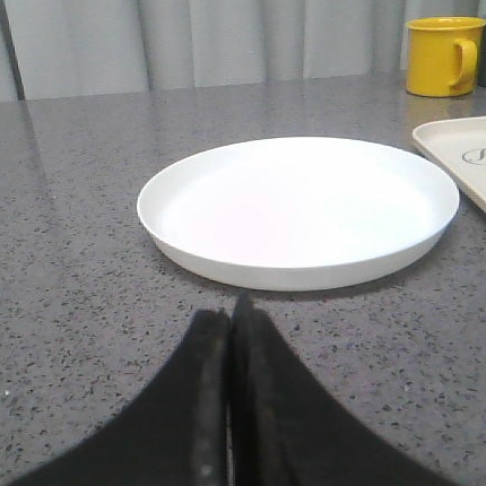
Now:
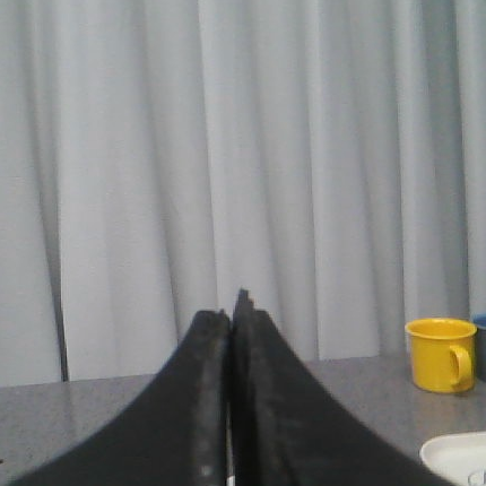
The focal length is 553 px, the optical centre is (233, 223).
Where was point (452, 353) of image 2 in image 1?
[457, 45]
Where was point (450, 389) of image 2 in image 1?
[447, 92]
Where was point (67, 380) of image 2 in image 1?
[23, 98]
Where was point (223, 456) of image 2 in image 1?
on the gripper
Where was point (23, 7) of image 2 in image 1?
out of view
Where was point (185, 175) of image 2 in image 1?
out of view
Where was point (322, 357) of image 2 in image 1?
[307, 75]
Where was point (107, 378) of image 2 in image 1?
[69, 97]
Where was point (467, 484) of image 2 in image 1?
[461, 159]
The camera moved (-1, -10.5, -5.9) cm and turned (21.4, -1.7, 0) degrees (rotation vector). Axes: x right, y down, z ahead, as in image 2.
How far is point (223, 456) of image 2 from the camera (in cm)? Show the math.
Same point in image 1: it moves with the camera, so can't triangulate
Depth by eye: about 7.1 cm
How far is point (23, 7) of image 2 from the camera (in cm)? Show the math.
Same point in image 1: out of view, so can't triangulate
Depth by eye: about 74.1 cm
